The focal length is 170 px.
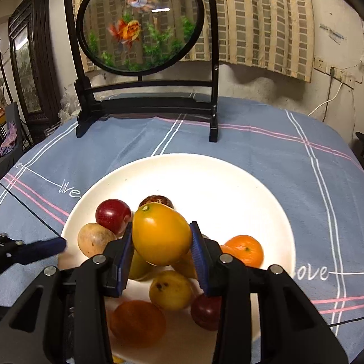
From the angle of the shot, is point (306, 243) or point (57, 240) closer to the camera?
point (57, 240)

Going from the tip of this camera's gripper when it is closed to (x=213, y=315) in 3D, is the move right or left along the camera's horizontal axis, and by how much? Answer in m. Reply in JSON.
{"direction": "right", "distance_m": 0.040}

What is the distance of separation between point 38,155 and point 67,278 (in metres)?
0.409

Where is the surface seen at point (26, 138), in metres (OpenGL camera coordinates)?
(-1.833, 0.538, -1.370)

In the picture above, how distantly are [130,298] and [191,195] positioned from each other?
0.148 m

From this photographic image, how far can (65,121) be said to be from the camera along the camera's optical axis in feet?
3.241

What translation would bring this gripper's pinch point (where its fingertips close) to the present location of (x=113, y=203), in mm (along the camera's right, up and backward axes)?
(-61, 13, -47)

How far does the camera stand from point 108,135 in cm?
35.9

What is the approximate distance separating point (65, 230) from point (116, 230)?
0.064m

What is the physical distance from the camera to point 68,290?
2.20 inches

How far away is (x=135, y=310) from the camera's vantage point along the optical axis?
10.2 centimetres

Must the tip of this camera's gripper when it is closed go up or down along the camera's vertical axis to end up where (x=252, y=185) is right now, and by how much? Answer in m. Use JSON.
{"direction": "up", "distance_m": 0.032}

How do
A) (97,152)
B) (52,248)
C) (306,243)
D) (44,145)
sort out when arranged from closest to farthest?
(52,248) < (306,243) < (97,152) < (44,145)

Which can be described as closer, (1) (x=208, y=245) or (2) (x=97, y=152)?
(1) (x=208, y=245)

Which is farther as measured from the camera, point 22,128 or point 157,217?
point 22,128

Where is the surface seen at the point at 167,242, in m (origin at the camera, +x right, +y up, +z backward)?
(-0.007, -0.034, -0.092)

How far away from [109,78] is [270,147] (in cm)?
116.7

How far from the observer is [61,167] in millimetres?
288

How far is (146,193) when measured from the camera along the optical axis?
233 mm

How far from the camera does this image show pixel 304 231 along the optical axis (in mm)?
180

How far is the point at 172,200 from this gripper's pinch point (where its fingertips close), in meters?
0.096

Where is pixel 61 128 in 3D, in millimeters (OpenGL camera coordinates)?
(-349, 160, -400)

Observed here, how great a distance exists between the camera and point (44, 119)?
3.518 ft

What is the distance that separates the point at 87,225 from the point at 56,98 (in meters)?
1.515

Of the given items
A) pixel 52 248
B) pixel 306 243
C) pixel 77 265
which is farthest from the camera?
pixel 306 243

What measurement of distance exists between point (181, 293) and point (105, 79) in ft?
4.337

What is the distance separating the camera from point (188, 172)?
242 mm
